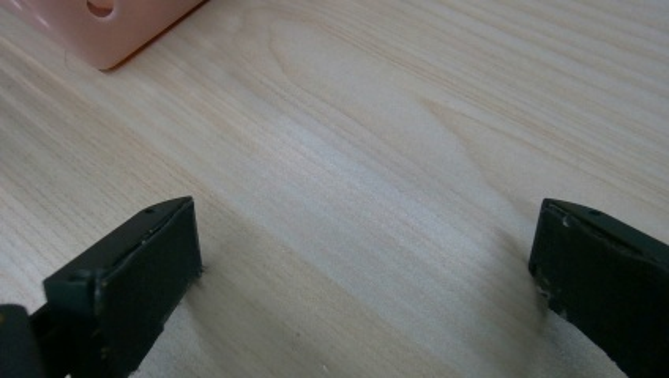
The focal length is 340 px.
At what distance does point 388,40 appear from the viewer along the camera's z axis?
0.163 m

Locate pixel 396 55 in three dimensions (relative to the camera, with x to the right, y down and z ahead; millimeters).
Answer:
(29, -61, 158)

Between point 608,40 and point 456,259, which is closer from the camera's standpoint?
point 456,259

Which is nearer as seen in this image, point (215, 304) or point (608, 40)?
point (215, 304)

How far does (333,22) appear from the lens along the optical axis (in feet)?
0.553

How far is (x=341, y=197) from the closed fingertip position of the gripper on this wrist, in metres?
0.017

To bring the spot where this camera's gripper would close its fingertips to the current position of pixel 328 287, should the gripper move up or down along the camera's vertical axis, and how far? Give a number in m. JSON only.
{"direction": "down", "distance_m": 0.026}

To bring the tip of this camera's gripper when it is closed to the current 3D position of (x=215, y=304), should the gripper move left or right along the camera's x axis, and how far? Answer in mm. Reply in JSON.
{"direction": "left", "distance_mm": 48}

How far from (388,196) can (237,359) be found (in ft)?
0.244

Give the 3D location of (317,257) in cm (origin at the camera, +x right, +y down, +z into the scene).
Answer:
(-0.6, 2.4, 11.9)

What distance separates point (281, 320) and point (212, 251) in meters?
0.035

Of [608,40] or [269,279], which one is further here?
[608,40]

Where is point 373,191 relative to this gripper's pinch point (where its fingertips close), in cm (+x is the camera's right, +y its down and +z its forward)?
(0.6, -0.6, 1.6)

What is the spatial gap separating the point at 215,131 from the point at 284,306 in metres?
0.077

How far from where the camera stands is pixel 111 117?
14.8 centimetres

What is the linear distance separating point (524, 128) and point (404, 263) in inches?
3.02

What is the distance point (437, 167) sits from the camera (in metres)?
0.132

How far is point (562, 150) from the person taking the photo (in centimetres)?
13.4

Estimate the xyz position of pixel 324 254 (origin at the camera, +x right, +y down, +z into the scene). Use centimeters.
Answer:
(-0.3, 2.3, 11.9)

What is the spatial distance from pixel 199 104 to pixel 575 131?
6.19 inches

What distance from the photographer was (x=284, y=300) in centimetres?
11.3

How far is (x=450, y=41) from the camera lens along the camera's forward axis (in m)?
0.161

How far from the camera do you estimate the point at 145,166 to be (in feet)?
0.450

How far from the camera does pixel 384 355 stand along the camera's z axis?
105mm
